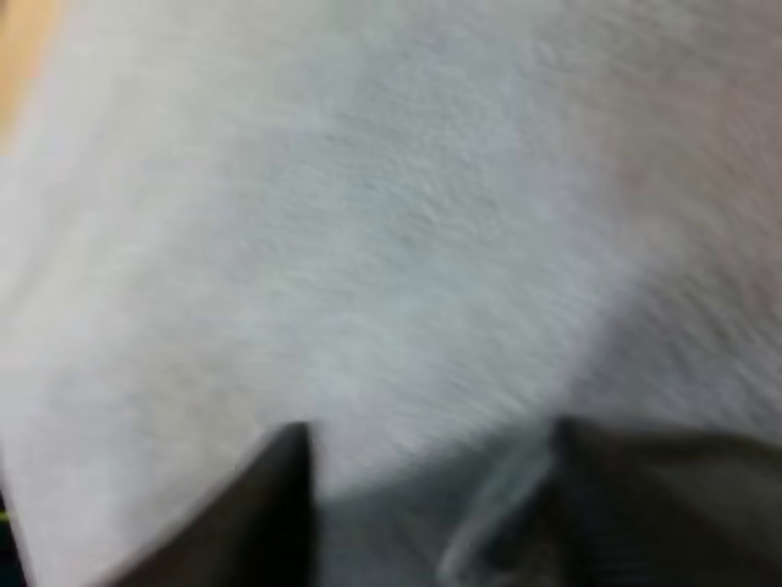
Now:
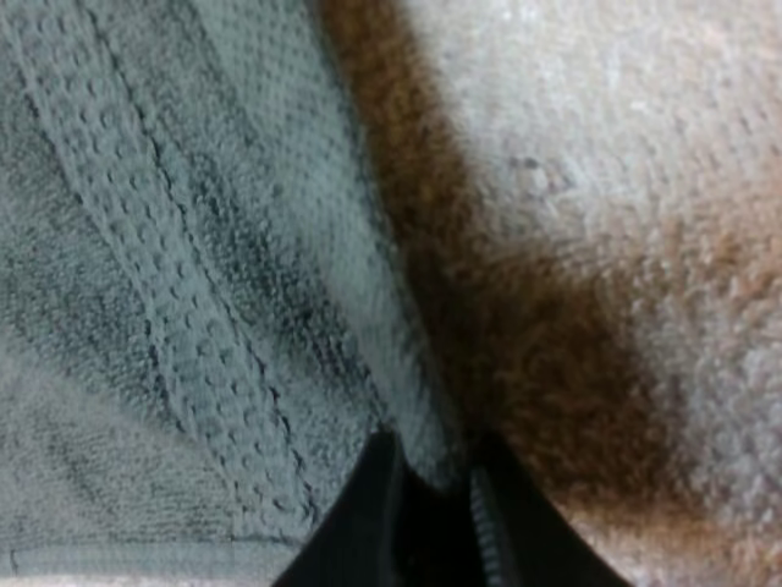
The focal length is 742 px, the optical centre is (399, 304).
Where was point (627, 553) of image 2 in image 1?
out of view
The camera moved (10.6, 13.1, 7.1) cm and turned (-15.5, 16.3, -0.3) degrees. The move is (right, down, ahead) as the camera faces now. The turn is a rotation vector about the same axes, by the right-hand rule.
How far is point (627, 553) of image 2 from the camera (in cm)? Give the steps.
In image 1: out of view, so can't triangulate
Depth by eye ≈ 11.4 cm
